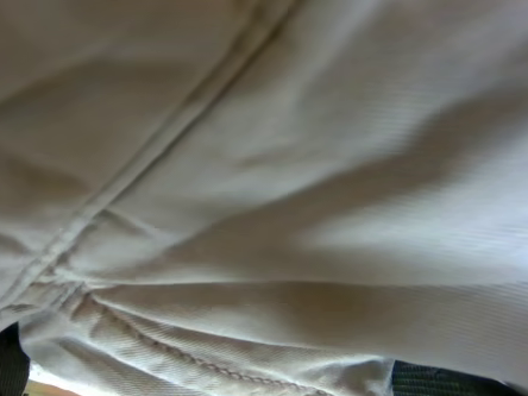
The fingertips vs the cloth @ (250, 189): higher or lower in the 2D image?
lower
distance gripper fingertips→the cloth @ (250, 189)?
4.7 cm
